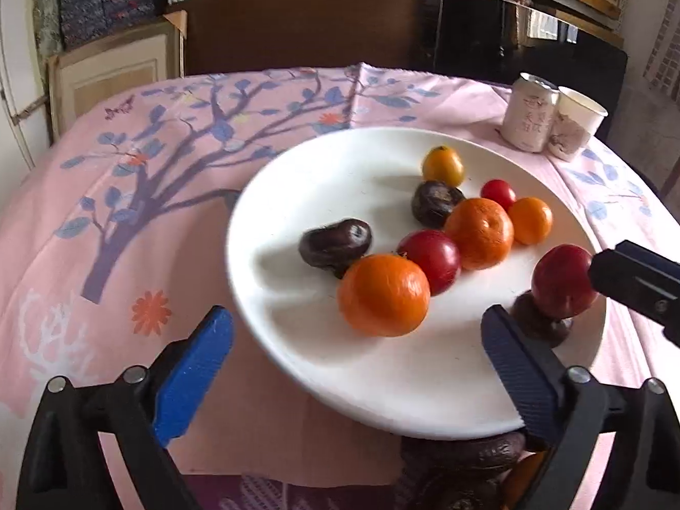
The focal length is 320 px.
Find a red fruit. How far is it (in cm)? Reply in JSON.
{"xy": [430, 249], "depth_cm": 16.6}
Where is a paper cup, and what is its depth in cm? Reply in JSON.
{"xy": [579, 117], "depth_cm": 30.1}
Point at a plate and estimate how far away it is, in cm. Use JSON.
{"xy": [430, 382], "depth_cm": 14.3}
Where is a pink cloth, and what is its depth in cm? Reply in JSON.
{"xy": [99, 266], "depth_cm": 18.0}
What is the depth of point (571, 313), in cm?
13.3
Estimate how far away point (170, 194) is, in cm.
24.4
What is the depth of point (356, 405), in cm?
10.9
